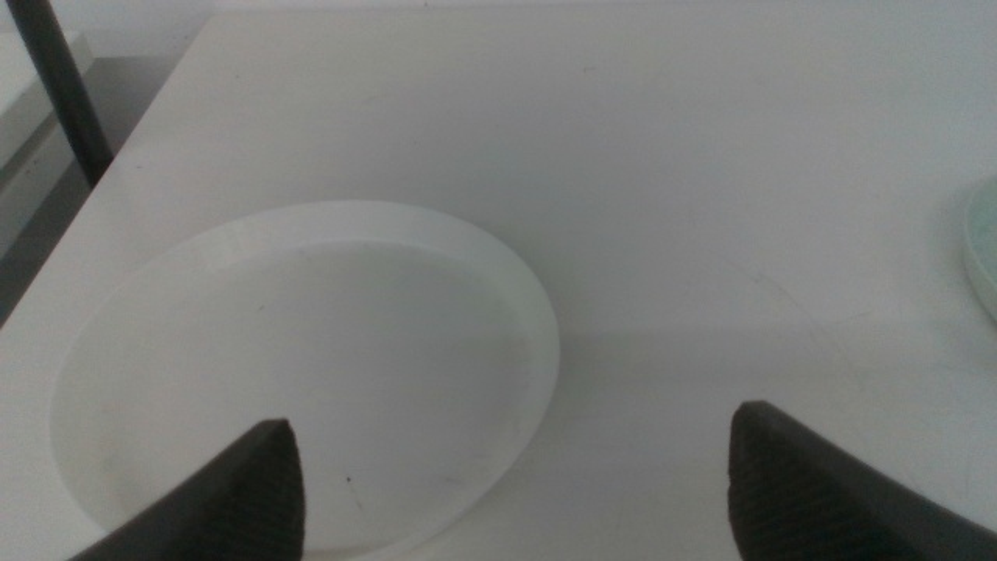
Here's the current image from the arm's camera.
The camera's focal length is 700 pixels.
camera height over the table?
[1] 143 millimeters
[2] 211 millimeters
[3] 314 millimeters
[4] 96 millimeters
[2] 211 millimeters

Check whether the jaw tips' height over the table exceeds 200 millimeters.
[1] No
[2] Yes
[1] No

